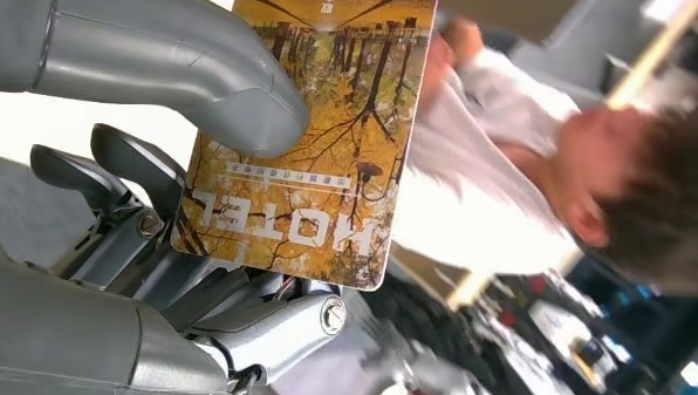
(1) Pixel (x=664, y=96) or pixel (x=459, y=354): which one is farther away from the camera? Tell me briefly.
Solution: Pixel (x=664, y=96) is farther.
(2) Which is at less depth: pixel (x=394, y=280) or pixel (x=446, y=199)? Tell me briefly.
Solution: That would be pixel (x=446, y=199).
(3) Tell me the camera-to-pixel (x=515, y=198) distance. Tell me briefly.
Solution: It's about 0.62m away.
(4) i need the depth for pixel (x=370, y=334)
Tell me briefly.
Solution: Depth: 1.87m.
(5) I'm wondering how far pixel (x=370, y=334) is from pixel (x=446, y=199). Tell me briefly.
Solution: About 1.36m.
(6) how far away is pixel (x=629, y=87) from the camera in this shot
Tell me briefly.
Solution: About 2.27m.
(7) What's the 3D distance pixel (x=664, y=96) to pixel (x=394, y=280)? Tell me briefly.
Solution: Best guess: 1.52m.
